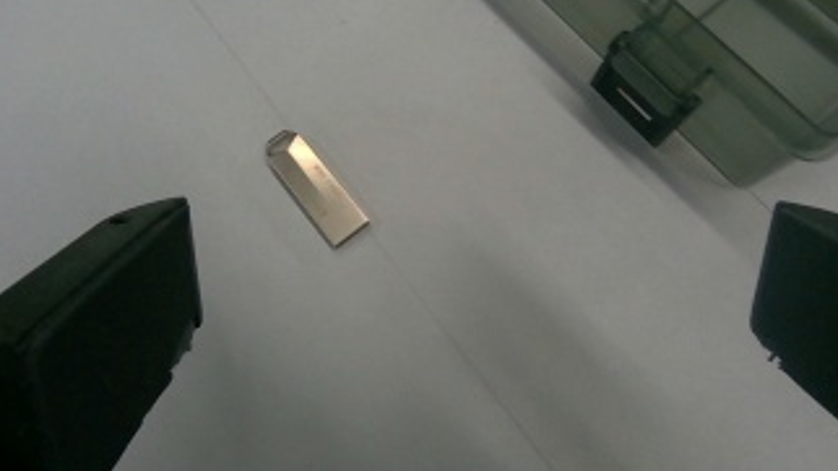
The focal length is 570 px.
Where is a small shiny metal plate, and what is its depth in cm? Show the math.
Position in the image: (334, 214)
Edges: (296, 199), (331, 172)
Span in pixels = sqrt((331 - 296)^2 + (199 - 172)^2) = 44 px
Real span ≈ 1.3 cm
Distance = focal length * real span / span in pixels = 570 * 1.3 / 44 = 16.8 cm
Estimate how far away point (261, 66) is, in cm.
18.0
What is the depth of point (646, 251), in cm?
15.6
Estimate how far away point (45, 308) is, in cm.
6.0
